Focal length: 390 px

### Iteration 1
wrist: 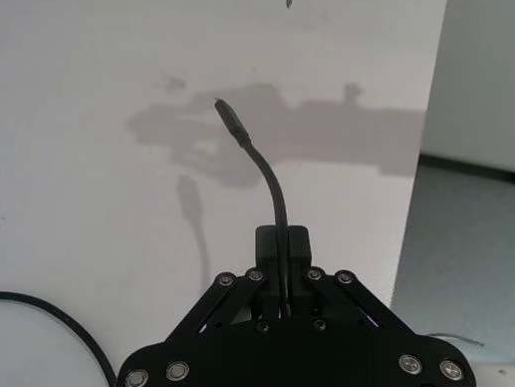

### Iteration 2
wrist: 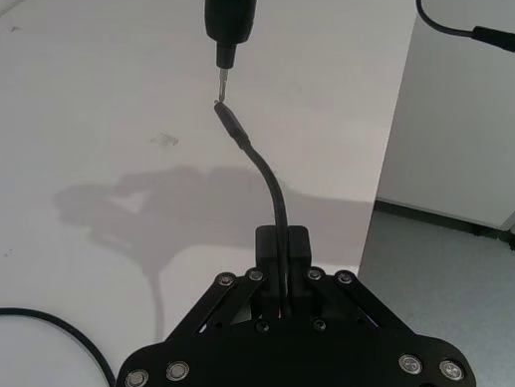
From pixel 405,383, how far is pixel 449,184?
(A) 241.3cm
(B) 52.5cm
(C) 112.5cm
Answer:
(C)
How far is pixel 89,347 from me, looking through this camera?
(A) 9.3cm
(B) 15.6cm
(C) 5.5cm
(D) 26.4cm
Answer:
(D)
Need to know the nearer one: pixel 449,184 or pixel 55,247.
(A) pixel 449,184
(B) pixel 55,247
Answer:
(B)
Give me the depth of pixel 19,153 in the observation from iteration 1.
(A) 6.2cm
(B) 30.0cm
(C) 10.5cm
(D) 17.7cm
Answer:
(B)
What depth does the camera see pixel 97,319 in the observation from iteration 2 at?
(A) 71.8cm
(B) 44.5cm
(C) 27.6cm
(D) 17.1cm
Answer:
(C)
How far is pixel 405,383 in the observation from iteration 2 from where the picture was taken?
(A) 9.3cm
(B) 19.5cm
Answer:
(A)
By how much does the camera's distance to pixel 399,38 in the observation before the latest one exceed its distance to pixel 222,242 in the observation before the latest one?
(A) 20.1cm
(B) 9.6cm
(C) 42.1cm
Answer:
(B)
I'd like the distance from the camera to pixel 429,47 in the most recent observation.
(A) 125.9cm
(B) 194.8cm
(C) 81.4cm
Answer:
(C)
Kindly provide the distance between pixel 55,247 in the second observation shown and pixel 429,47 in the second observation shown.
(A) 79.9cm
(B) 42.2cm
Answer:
(A)
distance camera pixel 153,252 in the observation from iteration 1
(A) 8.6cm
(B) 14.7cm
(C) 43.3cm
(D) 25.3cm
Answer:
(D)
